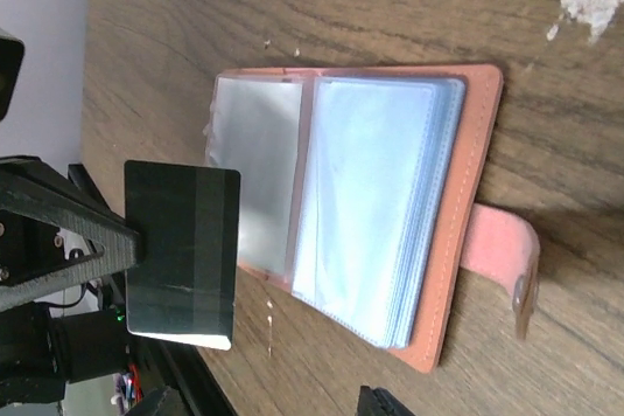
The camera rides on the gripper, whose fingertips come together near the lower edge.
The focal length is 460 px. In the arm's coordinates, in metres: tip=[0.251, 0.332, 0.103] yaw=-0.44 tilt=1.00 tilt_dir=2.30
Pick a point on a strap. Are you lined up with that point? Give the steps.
Strap: at (502, 243)
Going straight down, the gripper lands at: (499, 341)
Offset right in the image ≈ 0.002 m
Offset up in the image ≈ 0.032 m
Image right, in the arm's axes = (cos(yaw), sin(yaw)) = (cos(-0.44), sin(-0.44)) = (0.905, -0.426)
Image up, in the arm's axes = (-sin(yaw), cos(yaw)) = (0.426, 0.905)
Move = offset right × image right + offset up × image up = 0.002 × (0.905, -0.426) + 0.032 × (0.426, 0.905) = (0.015, 0.028) m
Target = tip + move = (0.251, 0.332) + (0.015, 0.028) = (0.266, 0.360) m
Distance to move = √(0.015² + 0.028²) = 0.032 m
Lined up (within 0.02 m)? 0.032 ≥ 0.02, so no
